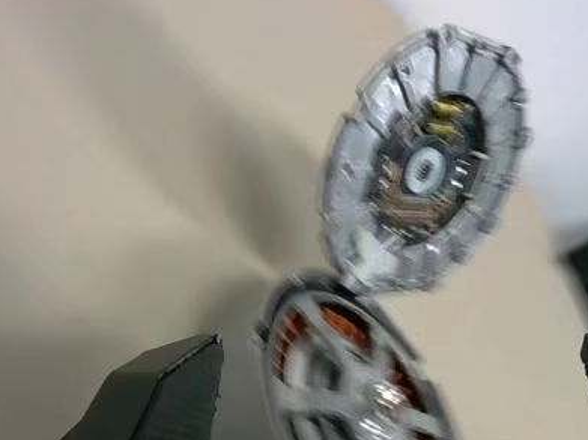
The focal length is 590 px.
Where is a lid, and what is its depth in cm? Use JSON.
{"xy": [420, 165], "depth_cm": 19.7}
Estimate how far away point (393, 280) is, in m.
0.21
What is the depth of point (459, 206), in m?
0.21
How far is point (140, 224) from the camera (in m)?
0.18
